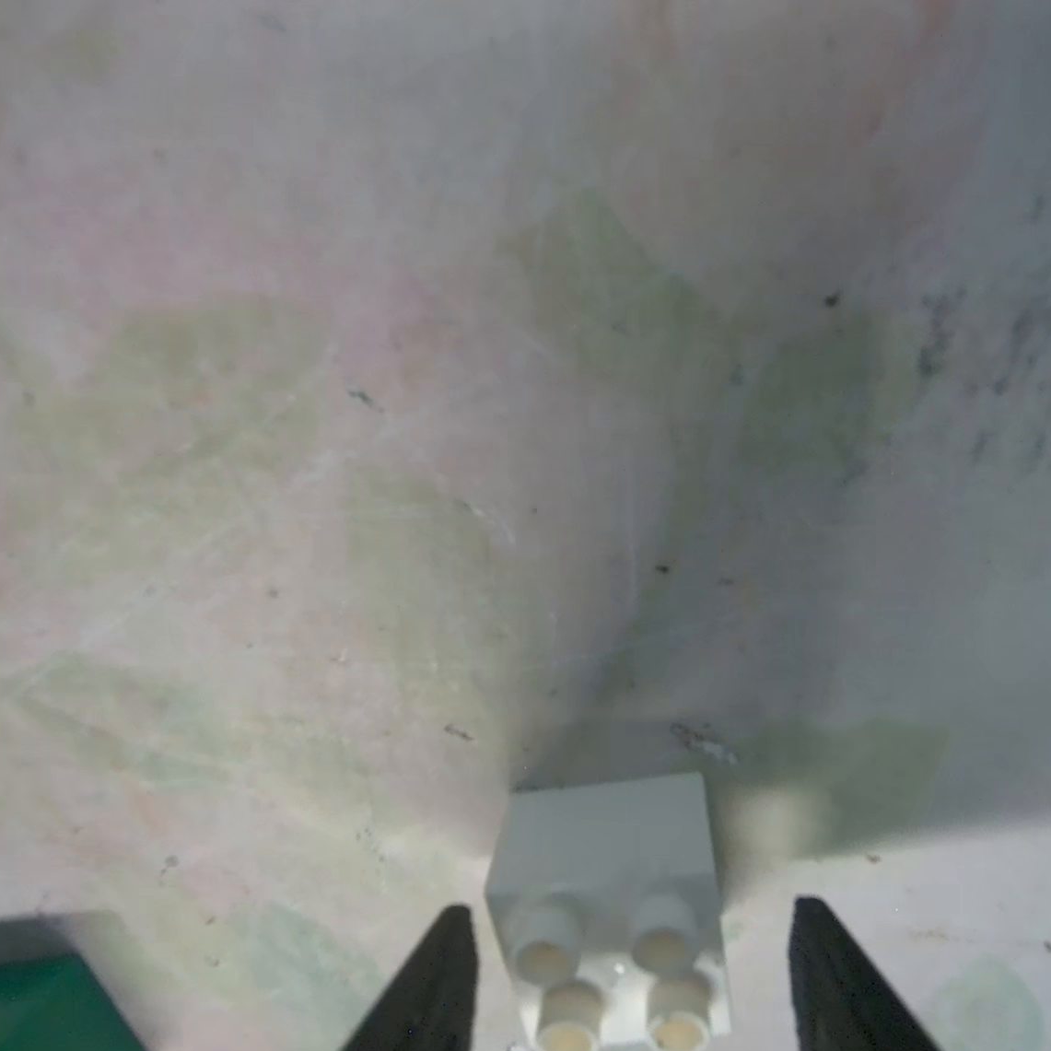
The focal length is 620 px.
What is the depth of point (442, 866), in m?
0.108
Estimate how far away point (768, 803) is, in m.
0.101
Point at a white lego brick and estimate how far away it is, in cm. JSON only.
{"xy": [601, 872], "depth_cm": 8.6}
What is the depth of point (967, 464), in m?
0.081
